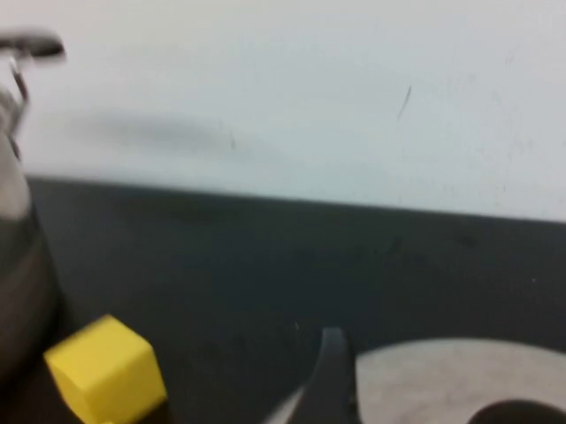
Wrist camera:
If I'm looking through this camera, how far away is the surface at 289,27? 374 millimeters.
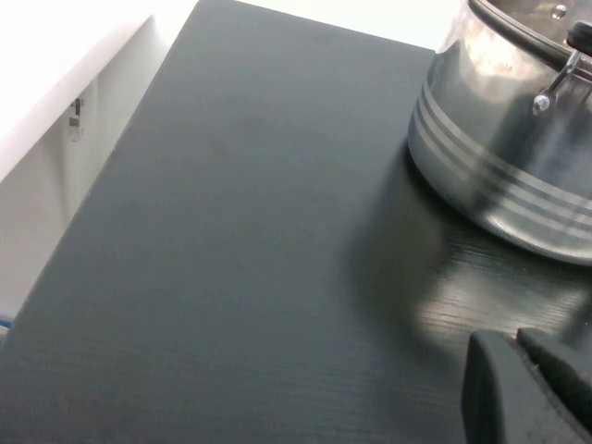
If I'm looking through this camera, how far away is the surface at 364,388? 250 millimeters.
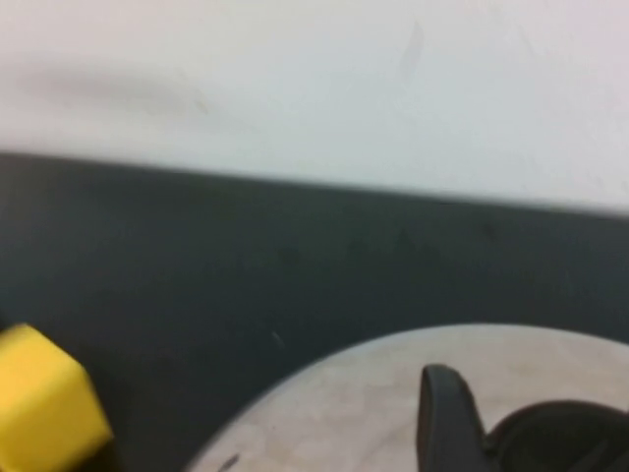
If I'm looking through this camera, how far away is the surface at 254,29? 358 millimeters.
